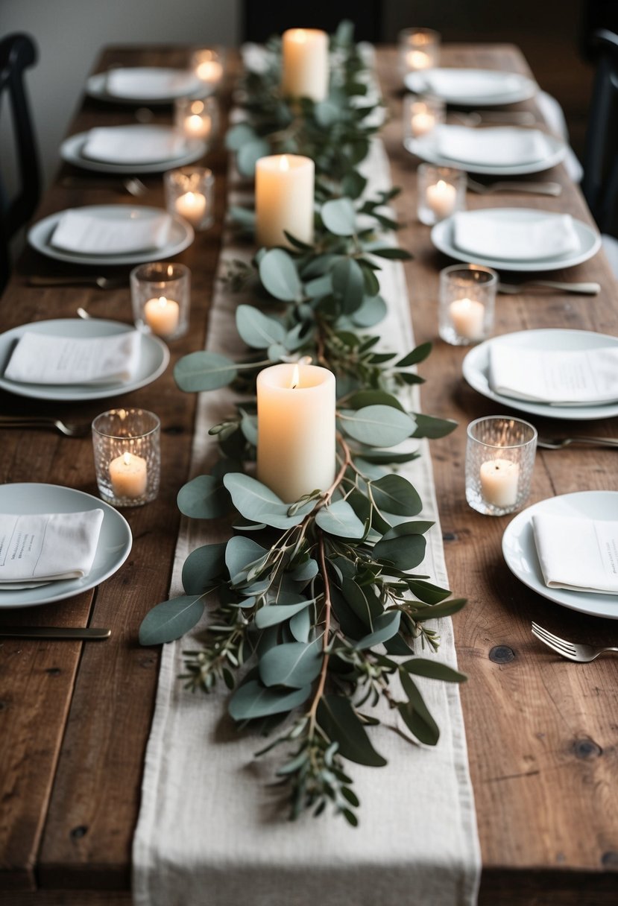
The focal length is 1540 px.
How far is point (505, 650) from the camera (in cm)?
152.0
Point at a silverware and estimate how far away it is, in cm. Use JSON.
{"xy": [550, 285], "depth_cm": 217.5}
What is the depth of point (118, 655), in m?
1.513
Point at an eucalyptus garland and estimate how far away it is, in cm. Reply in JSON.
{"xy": [335, 539], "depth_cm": 157.9}
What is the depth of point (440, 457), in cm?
180.1
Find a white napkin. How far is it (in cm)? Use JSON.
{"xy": [515, 235], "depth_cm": 227.2}
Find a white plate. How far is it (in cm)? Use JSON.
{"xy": [513, 264], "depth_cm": 220.8}
